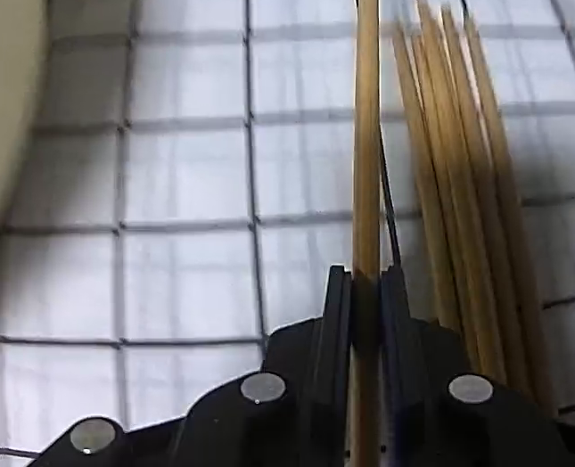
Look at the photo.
Let me know whether the point at (427, 86) is farther from the camera than 10in. Yes or no?
=> No.
does the point at (233, 336) exceed 10in in distance from the camera
Yes or no?
=> No.
Depth ordering question: the point at (217, 372) in front of the point at (378, 289) relative to the camera? Yes or no?
=> No.
Estimate the distance from the camera to the point at (157, 137). In inches, please. Leave out the unit.
=> 7.7
In terms of distance to the camera, which is greater: the point at (362, 370) or the point at (407, 61)?
=> point at (407, 61)
What distance separates the point at (157, 137) from the point at (378, 289) (inches)? Leave out the unit.
=> 4.4
In three-dimensional space, how far apart are the point at (362, 370) and the point at (217, 372) (inches)? Leave out the unit.
=> 2.6
